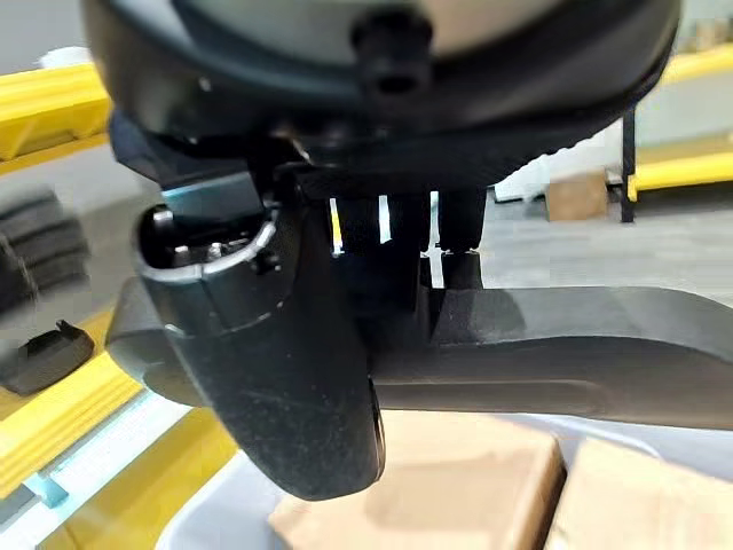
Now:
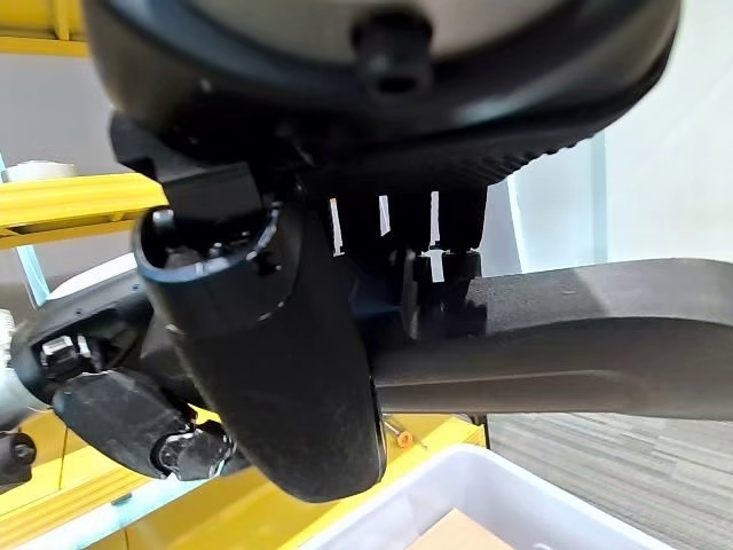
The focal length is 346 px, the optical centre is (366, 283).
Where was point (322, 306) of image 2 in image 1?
on the gripper
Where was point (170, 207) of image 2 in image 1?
on the gripper
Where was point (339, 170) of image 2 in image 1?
on the gripper
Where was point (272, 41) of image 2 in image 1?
on the gripper
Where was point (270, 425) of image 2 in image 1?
on the gripper
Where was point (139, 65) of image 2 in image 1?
on the gripper
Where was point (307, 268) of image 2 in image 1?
on the gripper
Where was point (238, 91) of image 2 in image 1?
on the gripper
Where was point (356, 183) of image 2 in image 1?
on the gripper
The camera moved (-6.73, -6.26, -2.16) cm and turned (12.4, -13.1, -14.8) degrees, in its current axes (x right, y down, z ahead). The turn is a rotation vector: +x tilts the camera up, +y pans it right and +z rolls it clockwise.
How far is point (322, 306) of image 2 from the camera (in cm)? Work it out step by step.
In image 1: it moves with the camera, so can't triangulate
Estimated depth ≈ 7.0 cm
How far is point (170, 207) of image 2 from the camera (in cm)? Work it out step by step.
In image 1: it moves with the camera, so can't triangulate
Estimated depth ≈ 6.5 cm
